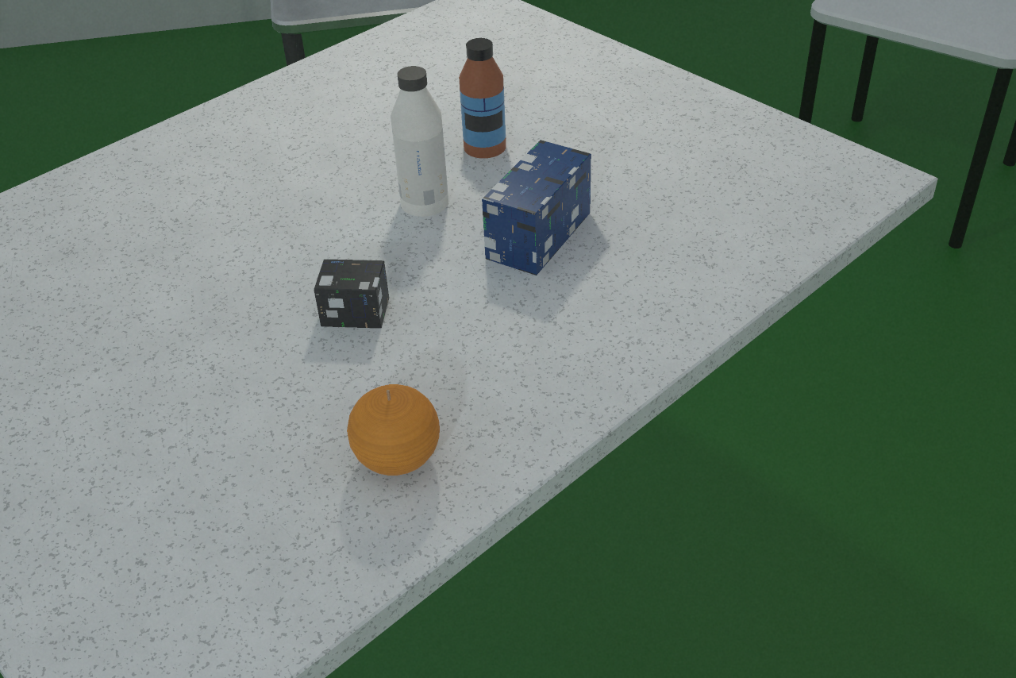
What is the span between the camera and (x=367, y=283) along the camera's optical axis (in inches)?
43.04

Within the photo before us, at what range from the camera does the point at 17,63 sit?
3.255 meters

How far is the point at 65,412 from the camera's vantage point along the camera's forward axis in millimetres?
1045

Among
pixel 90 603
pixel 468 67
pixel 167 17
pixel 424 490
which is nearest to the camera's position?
pixel 90 603

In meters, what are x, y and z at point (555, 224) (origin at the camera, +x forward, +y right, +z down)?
(1.171, 0.049, -0.118)

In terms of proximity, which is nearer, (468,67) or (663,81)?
(468,67)

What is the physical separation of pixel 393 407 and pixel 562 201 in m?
0.341

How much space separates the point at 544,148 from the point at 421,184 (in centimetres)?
13.9

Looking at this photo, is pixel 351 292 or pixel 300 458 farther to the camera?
pixel 351 292

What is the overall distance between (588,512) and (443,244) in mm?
872

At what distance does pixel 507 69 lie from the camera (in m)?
1.495

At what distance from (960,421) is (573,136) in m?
1.117

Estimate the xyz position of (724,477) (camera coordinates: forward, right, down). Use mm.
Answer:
(2011, 383, 245)

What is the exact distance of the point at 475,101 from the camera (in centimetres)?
128.8

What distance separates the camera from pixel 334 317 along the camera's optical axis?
1.113 meters

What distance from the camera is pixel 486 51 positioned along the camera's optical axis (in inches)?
49.63

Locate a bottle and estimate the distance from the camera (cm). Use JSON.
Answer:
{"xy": [482, 102], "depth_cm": 128.8}

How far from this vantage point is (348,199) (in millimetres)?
1285
